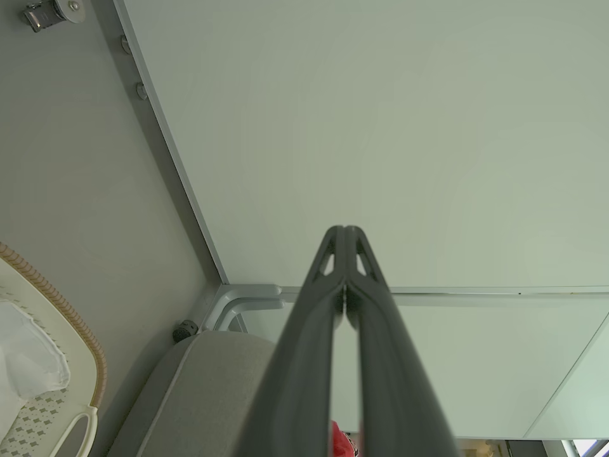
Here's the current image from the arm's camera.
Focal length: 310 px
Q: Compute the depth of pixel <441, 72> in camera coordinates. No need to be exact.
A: Around 21 in.
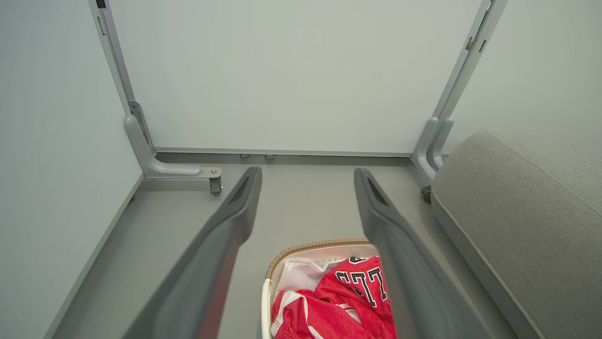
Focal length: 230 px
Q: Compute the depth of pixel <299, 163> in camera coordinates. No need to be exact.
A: Around 35 in.
